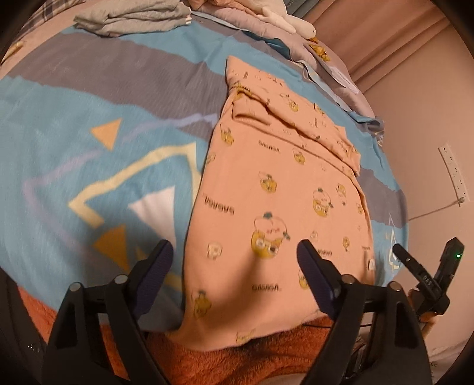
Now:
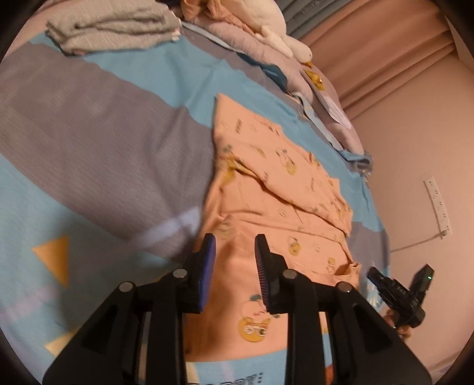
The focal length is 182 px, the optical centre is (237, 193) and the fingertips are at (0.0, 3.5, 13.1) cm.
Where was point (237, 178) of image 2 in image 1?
[244, 97]
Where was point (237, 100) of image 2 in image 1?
[245, 61]
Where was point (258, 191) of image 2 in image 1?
[263, 110]
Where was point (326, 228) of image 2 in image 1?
[331, 157]
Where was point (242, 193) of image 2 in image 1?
[249, 105]
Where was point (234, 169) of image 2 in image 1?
[242, 92]
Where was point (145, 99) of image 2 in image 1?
[173, 59]
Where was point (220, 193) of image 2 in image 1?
[232, 105]
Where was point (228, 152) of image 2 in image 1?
[237, 83]
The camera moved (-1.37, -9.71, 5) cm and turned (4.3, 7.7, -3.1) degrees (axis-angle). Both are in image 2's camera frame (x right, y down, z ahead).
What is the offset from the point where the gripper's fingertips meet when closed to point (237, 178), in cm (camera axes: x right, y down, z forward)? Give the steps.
In image 1: (244, 97)
Lens distortion: too large to triangulate
Depth ≈ 18.1 cm
Right of the camera = (x - centre x) × depth / focal length = (237 - 237) × 18.1 / 182 = 0.0 cm
Down from the camera = (y - centre y) × depth / focal length = (178 - 193) × 18.1 / 182 = -1.5 cm
Offset = (right, down, depth) - fingertips = (0.0, -1.5, 18.1) - (0.0, 3.5, 13.1) = (0.0, -5.0, 5.0) cm
Between the fingers? no
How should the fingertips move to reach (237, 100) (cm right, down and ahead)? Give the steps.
In image 1: (245, 61)
Lens distortion: too large to triangulate
Depth ≈ 28.4 cm
Right of the camera ≈ 0.0 cm
Down from the camera ≈ -16.0 cm
Offset = (right, down, depth) - fingertips = (0.0, -16.0, 28.4) - (0.0, 3.5, 13.1) = (0.0, -19.5, 15.3) cm
Between the fingers? no
